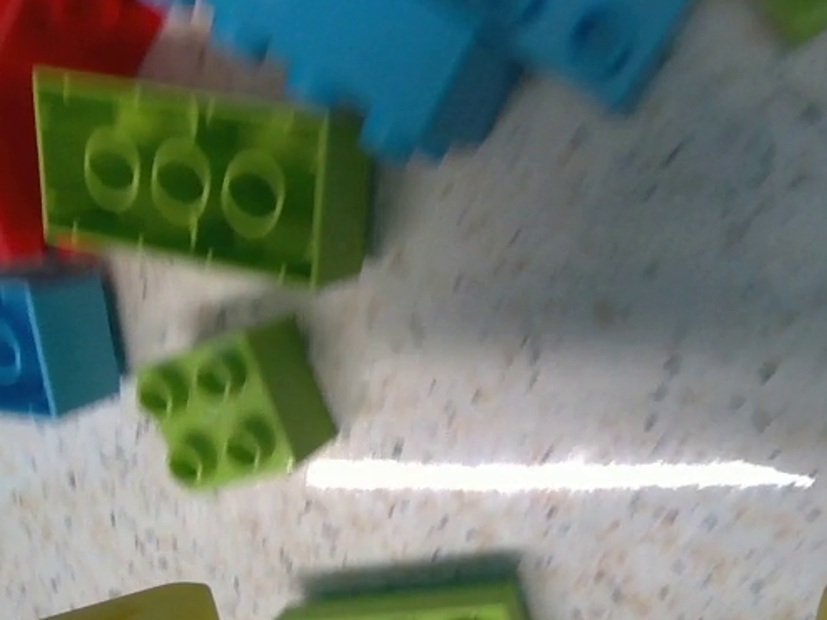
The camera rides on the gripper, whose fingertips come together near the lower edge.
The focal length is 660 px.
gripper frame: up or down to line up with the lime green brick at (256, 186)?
up
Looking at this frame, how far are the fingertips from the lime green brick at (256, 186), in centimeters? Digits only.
9.2
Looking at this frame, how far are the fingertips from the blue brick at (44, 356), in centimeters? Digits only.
12.3
